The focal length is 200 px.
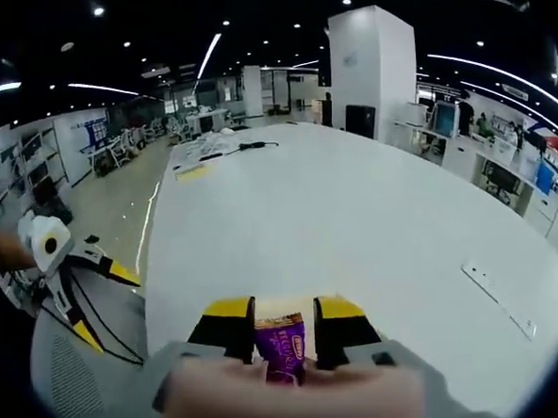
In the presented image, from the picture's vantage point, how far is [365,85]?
2210 mm

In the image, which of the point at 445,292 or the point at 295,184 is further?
the point at 295,184

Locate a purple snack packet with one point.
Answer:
[281, 344]

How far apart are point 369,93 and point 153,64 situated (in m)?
5.280

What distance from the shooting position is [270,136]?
1.247m

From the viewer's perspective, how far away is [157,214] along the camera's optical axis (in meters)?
0.524

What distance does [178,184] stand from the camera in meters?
0.699

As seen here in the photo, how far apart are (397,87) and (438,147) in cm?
190.8

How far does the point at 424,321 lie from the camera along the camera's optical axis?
208mm

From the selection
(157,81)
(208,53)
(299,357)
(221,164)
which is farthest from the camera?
(157,81)

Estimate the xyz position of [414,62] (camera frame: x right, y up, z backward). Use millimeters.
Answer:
(2144, 2371, -1961)

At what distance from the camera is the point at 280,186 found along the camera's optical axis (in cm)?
60.5

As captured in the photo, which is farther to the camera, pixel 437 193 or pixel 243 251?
pixel 437 193

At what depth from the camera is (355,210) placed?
0.473 metres

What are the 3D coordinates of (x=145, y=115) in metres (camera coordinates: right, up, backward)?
(-4.587, 3.207, -5.131)

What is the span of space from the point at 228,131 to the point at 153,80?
6.326 meters

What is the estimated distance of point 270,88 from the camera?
5.767 m

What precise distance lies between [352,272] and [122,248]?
87.27 inches
